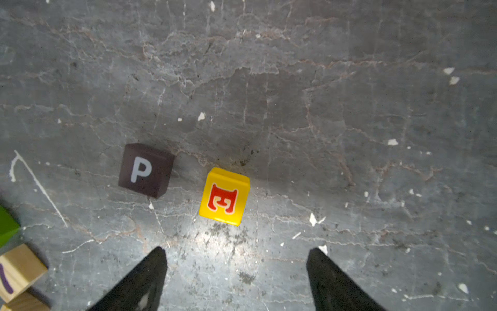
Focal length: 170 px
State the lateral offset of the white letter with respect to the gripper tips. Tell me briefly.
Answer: About 2.7 inches to the left.
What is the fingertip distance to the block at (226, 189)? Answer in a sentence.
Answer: It measures 1.4 inches.
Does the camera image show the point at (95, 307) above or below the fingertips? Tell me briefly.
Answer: In the camera image, the point at (95, 307) is below the fingertips.
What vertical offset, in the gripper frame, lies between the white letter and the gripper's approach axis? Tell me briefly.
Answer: Roughly 1.2 inches up.
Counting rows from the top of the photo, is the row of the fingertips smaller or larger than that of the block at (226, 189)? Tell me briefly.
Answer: The row number is larger for the fingertips.
